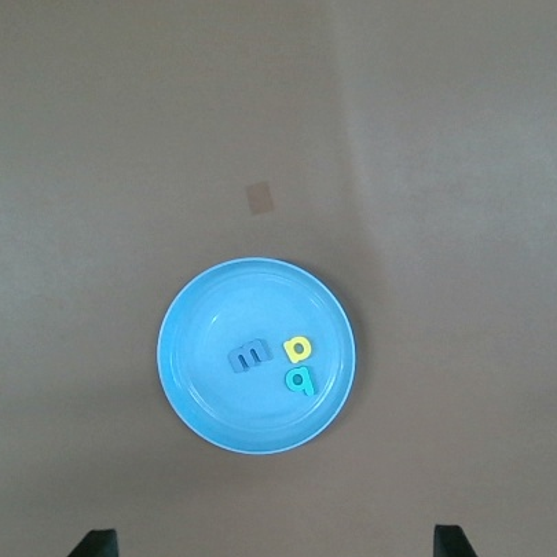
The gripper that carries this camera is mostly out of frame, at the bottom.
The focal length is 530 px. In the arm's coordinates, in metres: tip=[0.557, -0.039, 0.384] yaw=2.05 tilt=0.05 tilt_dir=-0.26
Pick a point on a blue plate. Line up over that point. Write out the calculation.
Blue plate: at (257, 354)
Spot straight below the gripper: (316, 348)
Error right in the image ≈ -0.060 m
Error up in the image ≈ -0.004 m
Image right, in the arm's axes = (cos(yaw), sin(yaw)) = (cos(2.05), sin(2.05)) = (-0.461, 0.887)
Image up, in the arm's axes = (-sin(yaw), cos(yaw)) = (-0.887, -0.461)
Move = error right * image right + error up * image up = -0.060 * (-0.461, 0.887) + (-0.004) * (-0.887, -0.461) = (0.031, -0.051) m
Goal = tip + move = (0.557, -0.039) + (0.031, -0.051) = (0.588, -0.090) m
Distance to move = sqrt(0.031^2 + (-0.051)^2) = 0.060 m
Lined up before the move (within 0.02 m)? 0.060 >= 0.02, so no
